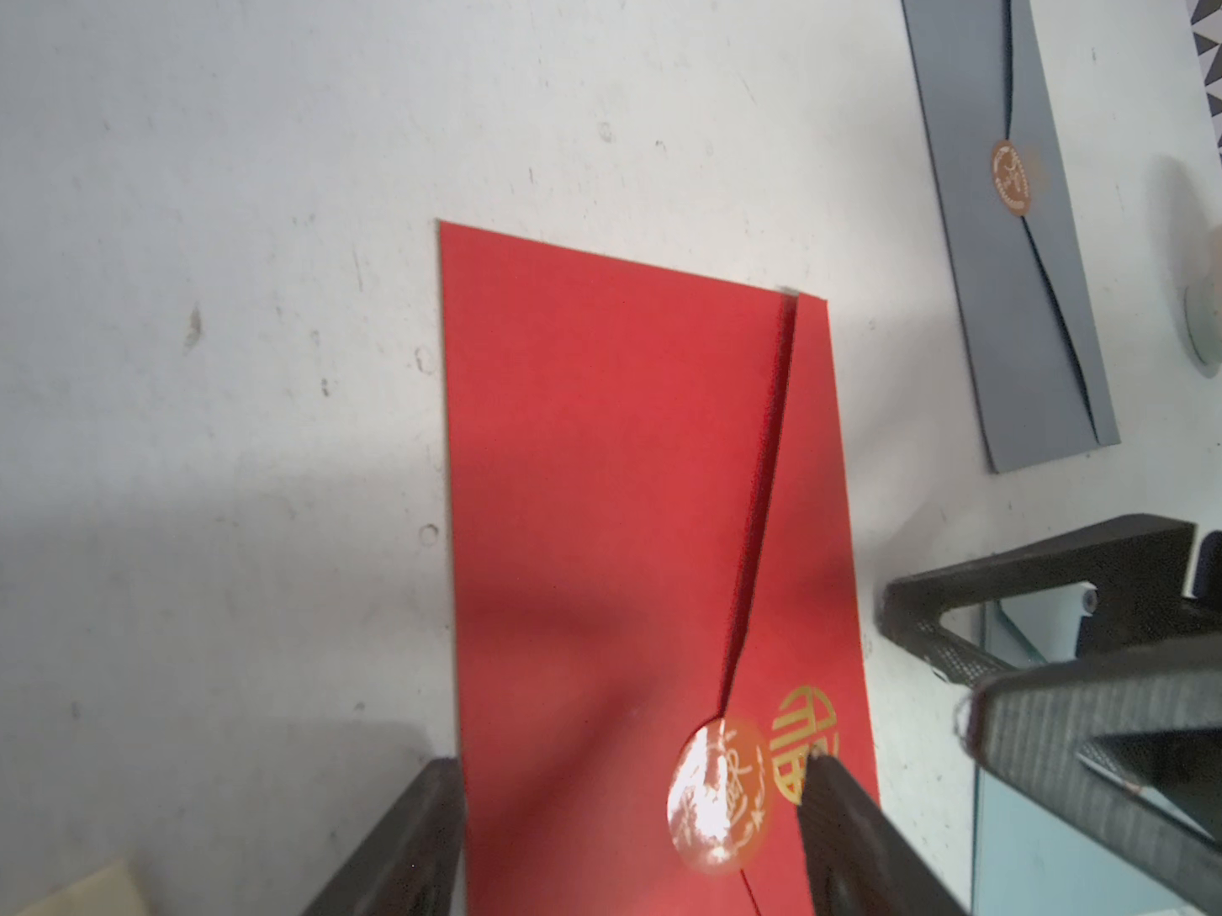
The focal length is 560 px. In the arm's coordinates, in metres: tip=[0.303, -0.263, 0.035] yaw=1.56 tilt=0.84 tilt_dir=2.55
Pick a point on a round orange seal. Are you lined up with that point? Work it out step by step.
Round orange seal: pixel (720, 776)
Spot straight below the gripper: (552, 740)
Error right in the image ≈ 0.043 m
Error up in the image ≈ -0.013 m
Image right, in the arm's axes = (cos(yaw), sin(yaw)) = (cos(1.56), sin(1.56)) = (0.011, 1.000)
Image up, in the arm's axes = (-sin(yaw), cos(yaw)) = (-1.000, 0.011)
Move = error right · image right + error up · image up = 0.043 · (0.011, 1.000) + (-0.013) · (-1.000, 0.011) = (0.013, 0.043) m
Goal = tip + move = (0.303, -0.263) + (0.013, 0.043) = (0.316, -0.220) m
Distance to move = √(0.013² + 0.043²) = 0.045 m
Lined up (within 0.02 m)? 0.045 ≥ 0.02, so no
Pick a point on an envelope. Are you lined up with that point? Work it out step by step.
Envelope: pixel (967, 5)
Spot straight below the gripper: (552, 740)
Error right in the image ≈ 0.186 m
Error up in the image ≈ 0.255 m
Image right, in the arm's axes = (cos(yaw), sin(yaw)) = (cos(1.56), sin(1.56)) = (0.011, 1.000)
Image up, in the arm's axes = (-sin(yaw), cos(yaw)) = (-1.000, 0.011)
Move = error right · image right + error up · image up = 0.186 · (0.011, 1.000) + 0.255 · (-1.000, 0.011) = (-0.253, 0.189) m
Goal = tip + move = (0.303, -0.263) + (-0.253, 0.189) = (0.050, -0.074) m
Distance to move = √((-0.253)² + 0.189²) = 0.316 m
Lined up (within 0.02 m)? 0.316 ≥ 0.02, so no
